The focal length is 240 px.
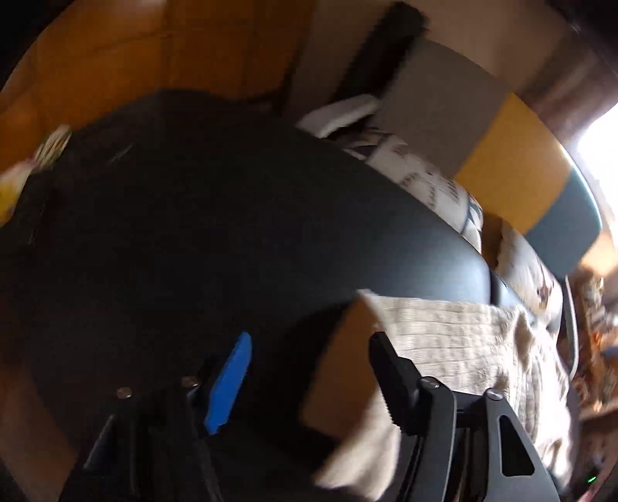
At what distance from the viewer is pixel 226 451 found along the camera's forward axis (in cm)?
14.1

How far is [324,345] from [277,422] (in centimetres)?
8.2

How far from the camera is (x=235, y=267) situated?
22.1 cm

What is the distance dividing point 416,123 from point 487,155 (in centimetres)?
28.8

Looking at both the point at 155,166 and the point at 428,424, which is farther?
the point at 155,166

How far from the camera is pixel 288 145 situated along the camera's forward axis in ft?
1.11

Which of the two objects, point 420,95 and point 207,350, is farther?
point 420,95

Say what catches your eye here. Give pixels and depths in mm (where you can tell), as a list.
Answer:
- patterned cushion [421, 182]
- dark table [193, 212]: 233 mm

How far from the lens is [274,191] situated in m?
0.28

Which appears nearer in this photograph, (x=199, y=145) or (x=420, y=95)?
(x=199, y=145)

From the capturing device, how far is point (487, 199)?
0.68 meters

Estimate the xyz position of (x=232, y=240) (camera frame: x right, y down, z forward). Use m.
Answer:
(-0.078, -0.030, 0.233)

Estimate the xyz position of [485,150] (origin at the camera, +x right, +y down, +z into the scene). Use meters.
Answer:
(0.626, -0.423, 0.582)

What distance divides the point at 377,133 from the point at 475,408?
74.8 cm

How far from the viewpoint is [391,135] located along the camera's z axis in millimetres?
661

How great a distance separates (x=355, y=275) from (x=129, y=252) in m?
0.24

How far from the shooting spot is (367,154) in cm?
55.9

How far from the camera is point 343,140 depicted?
56.5cm
